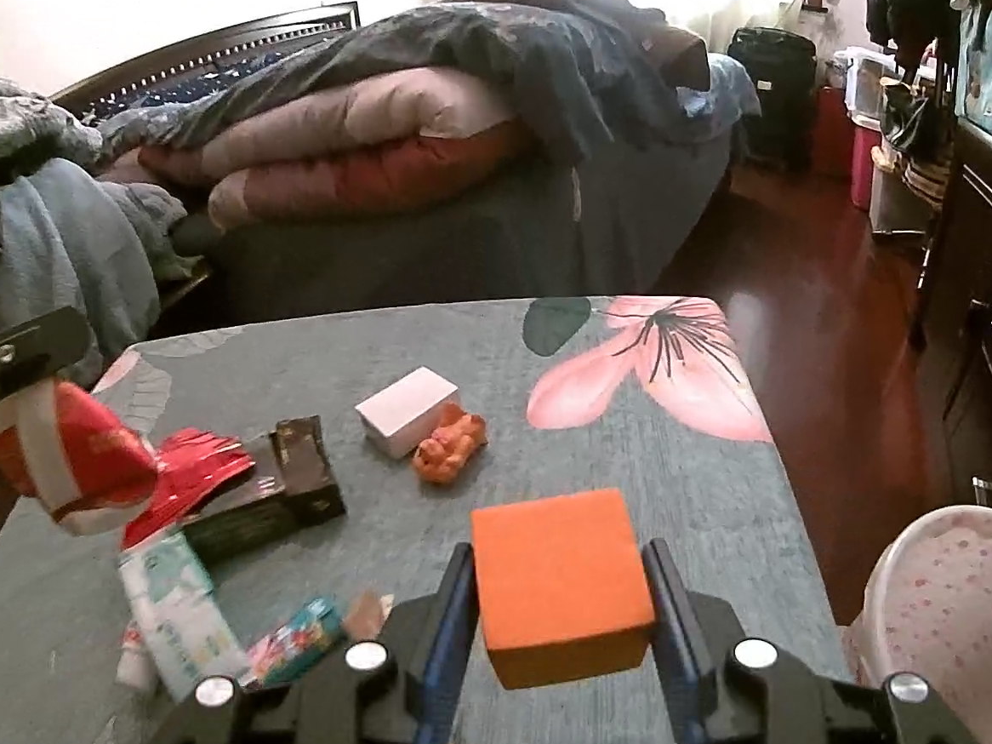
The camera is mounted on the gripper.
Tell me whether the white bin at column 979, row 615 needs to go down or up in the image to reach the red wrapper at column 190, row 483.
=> up
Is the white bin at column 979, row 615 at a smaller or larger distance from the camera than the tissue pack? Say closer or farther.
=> farther
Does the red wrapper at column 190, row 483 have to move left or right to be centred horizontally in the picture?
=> right
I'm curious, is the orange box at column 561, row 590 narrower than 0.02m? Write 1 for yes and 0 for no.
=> 0
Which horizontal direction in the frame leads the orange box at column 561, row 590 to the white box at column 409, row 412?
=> left
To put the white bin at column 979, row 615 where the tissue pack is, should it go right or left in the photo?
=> left
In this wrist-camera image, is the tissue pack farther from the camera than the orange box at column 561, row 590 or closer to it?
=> farther
